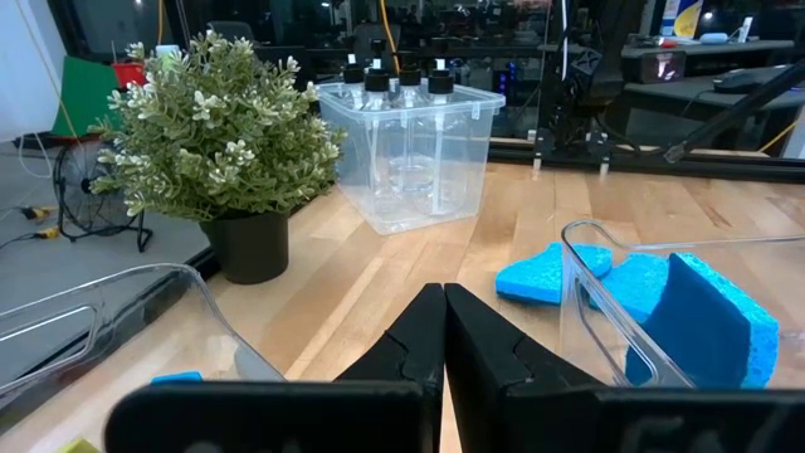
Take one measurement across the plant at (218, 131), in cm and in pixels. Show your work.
Actual span ≈ 15.0 cm
Edges: (211, 219), (227, 40)
Span in the image = √((227 - 211)² + (219 - 40)²) = 180 px
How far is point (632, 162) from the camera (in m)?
0.690
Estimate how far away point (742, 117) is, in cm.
59.6
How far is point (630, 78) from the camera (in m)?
1.242
